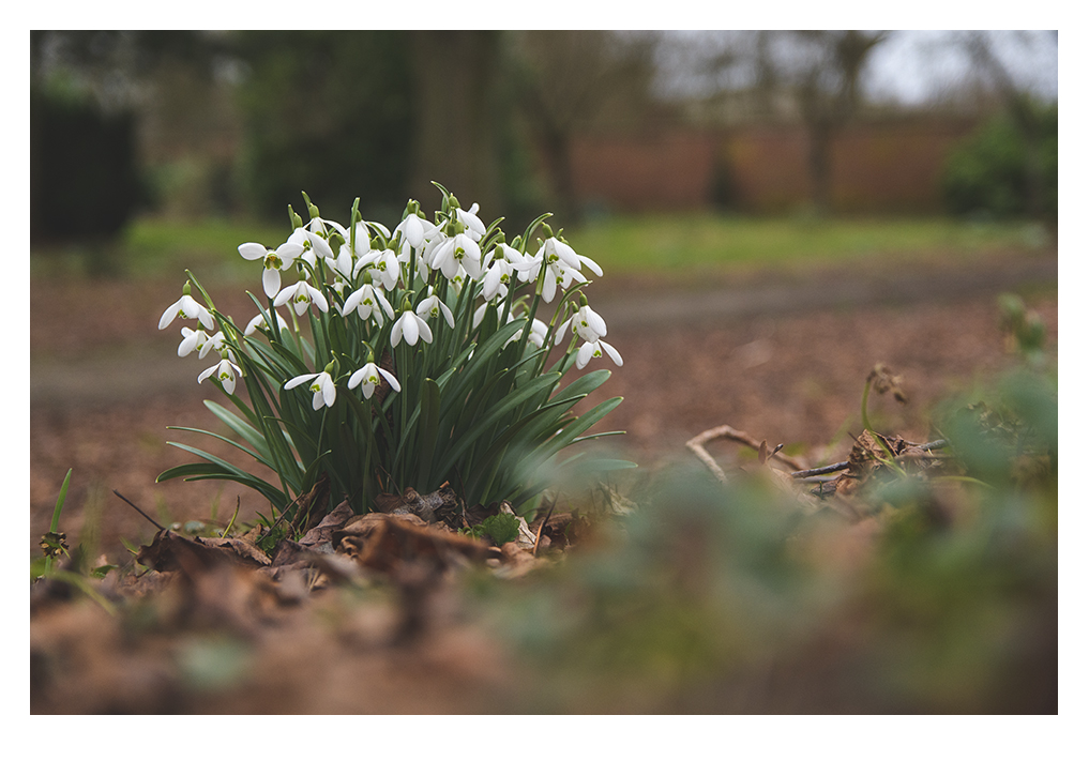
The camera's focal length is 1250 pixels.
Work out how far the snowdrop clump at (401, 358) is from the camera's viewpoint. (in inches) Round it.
23 in
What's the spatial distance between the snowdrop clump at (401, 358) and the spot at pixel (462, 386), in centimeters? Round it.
3 cm
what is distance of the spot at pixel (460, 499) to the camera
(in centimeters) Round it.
61 cm
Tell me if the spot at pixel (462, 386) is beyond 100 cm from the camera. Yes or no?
no
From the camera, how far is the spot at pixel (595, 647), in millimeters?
522 mm
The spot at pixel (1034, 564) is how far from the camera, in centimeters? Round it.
53 cm
